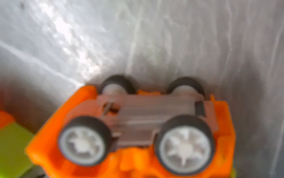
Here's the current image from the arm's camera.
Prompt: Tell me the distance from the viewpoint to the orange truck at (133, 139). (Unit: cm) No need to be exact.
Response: Somewhere near 5 cm.

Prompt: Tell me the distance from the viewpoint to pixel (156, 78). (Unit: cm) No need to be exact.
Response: Somewhere near 8 cm.

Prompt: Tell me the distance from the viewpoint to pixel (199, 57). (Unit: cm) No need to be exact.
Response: Somewhere near 7 cm.

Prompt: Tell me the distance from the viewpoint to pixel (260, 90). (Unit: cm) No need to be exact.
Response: Somewhere near 7 cm.

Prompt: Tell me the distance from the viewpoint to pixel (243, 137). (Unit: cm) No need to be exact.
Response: Somewhere near 8 cm.

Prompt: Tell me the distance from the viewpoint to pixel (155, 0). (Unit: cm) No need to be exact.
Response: Somewhere near 7 cm.

